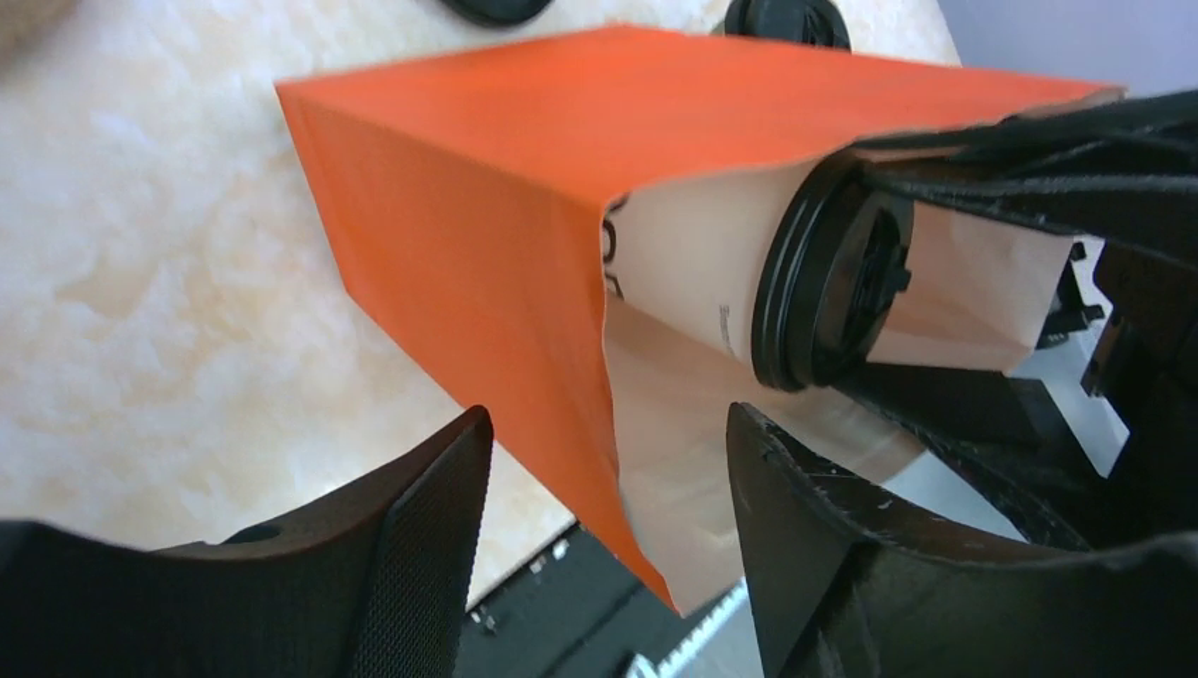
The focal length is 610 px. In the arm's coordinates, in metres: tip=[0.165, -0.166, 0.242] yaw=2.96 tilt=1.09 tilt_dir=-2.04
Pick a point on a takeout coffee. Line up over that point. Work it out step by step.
Takeout coffee: pixel (755, 254)
Going straight down, the gripper lands at: (415, 422)
Gap right in the picture ≈ 0.062 m
Gap up in the picture ≈ 0.053 m
Picture right, in the arm's axes = (cos(yaw), sin(yaw)) = (cos(2.96), sin(2.96)) = (-0.984, 0.181)
Picture up, in the arm's axes = (-sin(yaw), cos(yaw)) = (-0.181, -0.984)
Move = gap right × picture right + gap up × picture up = 0.062 × (-0.984, 0.181) + 0.053 × (-0.181, -0.984) = (-0.071, -0.041) m
New position = tip + move = (0.165, -0.166) + (-0.071, -0.041) = (0.094, -0.207) m
Length of the move = √((-0.071)² + (-0.041)²) = 0.082 m
Already lined up (within 0.02 m)? 0.082 ≥ 0.02, so no
